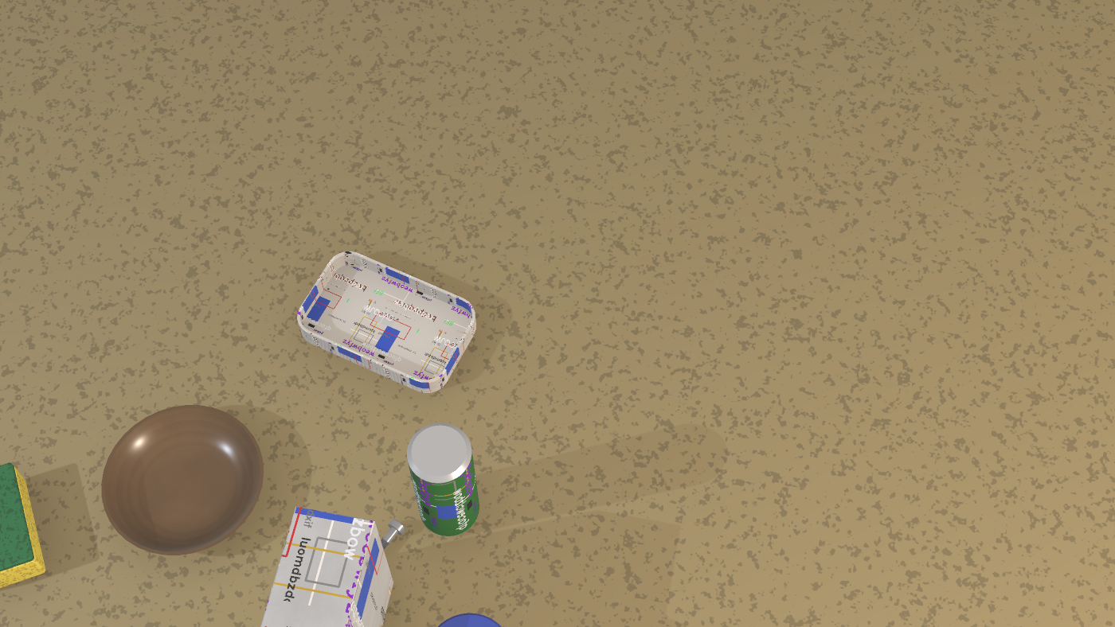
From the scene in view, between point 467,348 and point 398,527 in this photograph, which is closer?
point 398,527

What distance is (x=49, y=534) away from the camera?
136.0cm

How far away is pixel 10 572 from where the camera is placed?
131.6 cm

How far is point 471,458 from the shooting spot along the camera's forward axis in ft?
4.128

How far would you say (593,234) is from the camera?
1504 millimetres

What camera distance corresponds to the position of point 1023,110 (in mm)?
1571

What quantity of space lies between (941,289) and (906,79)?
24.9cm

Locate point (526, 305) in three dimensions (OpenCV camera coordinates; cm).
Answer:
(-3.0, -0.8, 146.7)

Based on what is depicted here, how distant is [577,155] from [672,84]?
132mm

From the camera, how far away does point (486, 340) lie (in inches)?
57.04

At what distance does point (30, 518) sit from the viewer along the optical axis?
1.351 meters

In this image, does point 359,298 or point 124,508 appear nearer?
point 124,508

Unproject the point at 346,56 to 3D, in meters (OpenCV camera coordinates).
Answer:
(-0.220, -0.268, 1.607)

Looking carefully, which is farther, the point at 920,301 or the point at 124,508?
the point at 920,301

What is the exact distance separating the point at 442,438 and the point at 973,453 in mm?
490

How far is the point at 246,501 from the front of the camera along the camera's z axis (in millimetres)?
1357

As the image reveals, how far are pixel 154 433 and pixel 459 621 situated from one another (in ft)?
1.177

